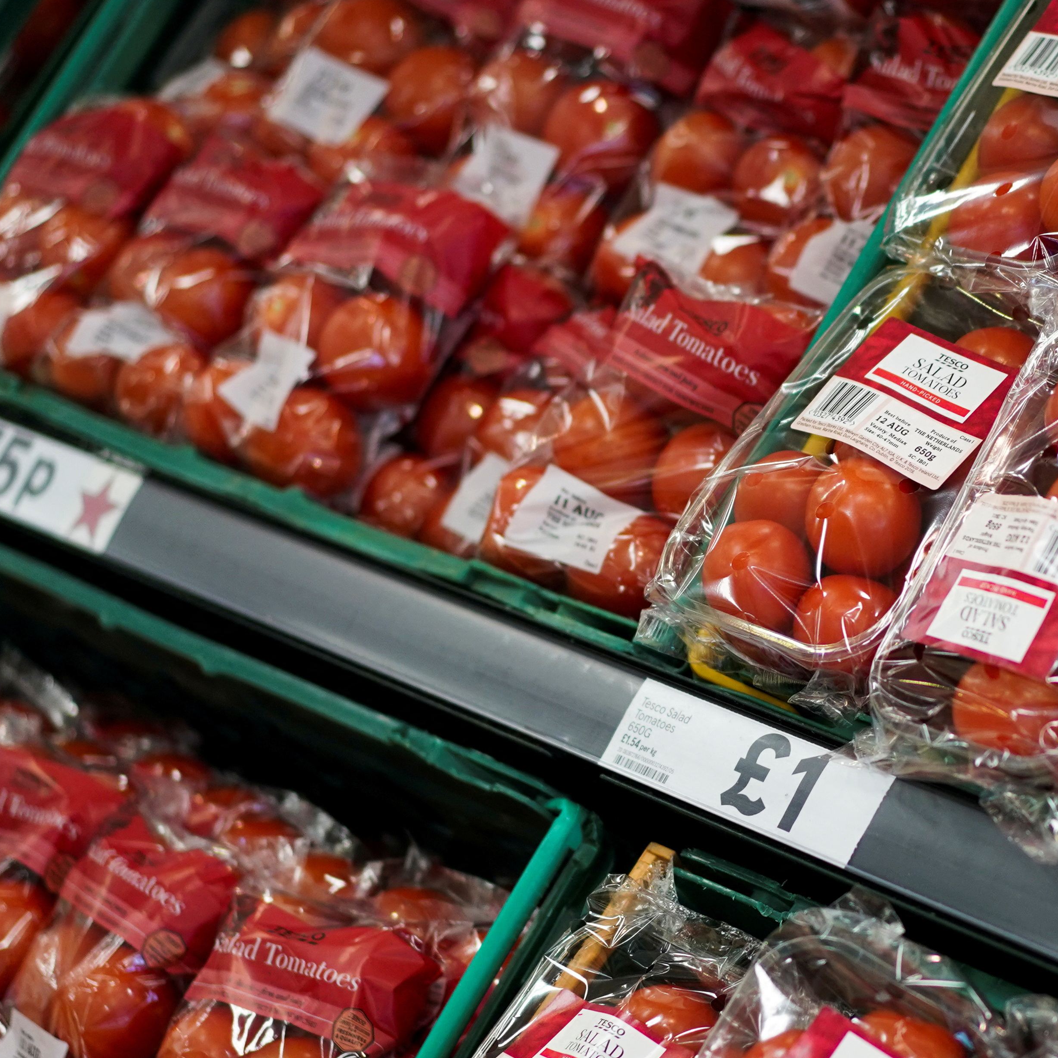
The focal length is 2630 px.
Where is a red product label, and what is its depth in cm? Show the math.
Position in the image: (321, 978)
Edge pixels: (207, 960), (427, 996)
Size in pixels = √((427 − 207)² + (996 − 960)²) = 223 px
True size ≈ 8.2 cm
Distance from the camera = focal length × true size / size in pixels = 2630 × 8.2 / 223 = 96.7 cm
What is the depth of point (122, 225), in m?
1.23
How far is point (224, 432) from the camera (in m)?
1.12
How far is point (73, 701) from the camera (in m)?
1.20
